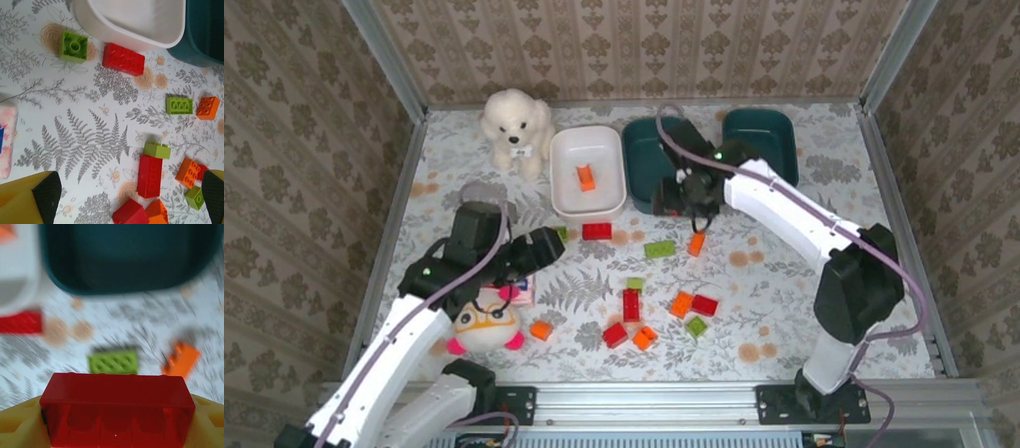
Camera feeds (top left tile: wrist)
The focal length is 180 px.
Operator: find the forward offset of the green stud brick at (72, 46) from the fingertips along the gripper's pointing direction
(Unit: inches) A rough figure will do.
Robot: 7 inches
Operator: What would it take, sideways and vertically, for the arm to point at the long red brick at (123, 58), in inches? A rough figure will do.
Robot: 0 inches to the left and 1 inch up
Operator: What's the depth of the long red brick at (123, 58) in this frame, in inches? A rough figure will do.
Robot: 11 inches
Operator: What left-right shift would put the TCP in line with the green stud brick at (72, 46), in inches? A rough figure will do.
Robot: 3 inches to the left
